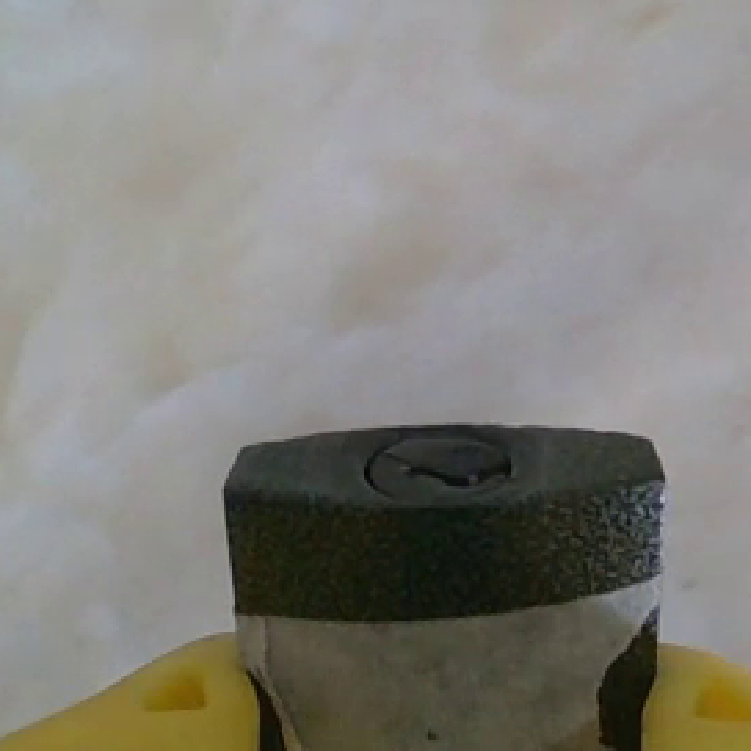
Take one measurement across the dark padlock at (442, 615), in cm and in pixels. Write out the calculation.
Real span ≈ 3.1 cm
Edge pixels: (237, 618), (654, 612)
Span in pixels = √((654 − 237)² + (618 − 612)²) = 417 px
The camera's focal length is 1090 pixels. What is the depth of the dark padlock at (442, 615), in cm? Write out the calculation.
Distance = focal length × real span / span in pixels = 1090 × 3.1 / 417 = 8.1 cm
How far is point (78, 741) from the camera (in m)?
0.07
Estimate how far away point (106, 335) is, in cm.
19.2
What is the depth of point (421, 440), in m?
0.08
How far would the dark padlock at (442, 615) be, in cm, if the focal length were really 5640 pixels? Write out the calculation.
Distance = focal length × real span / span in pixels = 5640 × 3.1 / 417 = 41.9 cm
